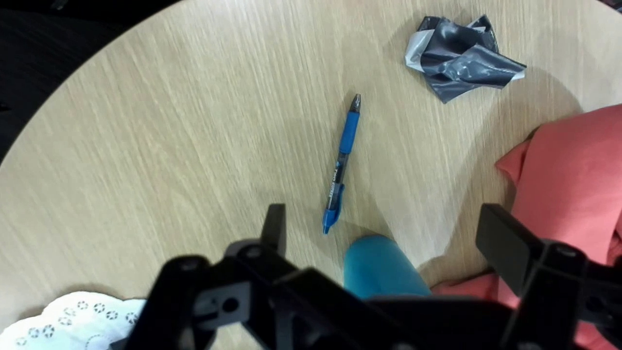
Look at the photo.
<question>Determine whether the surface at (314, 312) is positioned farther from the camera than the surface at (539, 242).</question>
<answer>no</answer>
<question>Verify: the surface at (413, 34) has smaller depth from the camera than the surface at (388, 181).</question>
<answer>yes</answer>
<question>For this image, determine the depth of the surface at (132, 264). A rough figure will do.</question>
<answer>approx. 36 cm</answer>
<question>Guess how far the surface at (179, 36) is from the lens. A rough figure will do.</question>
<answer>approx. 29 cm</answer>
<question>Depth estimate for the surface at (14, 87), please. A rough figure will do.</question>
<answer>approx. 103 cm</answer>
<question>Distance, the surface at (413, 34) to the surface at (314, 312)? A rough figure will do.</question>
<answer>approx. 27 cm</answer>
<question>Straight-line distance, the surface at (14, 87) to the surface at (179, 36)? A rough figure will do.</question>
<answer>approx. 107 cm</answer>
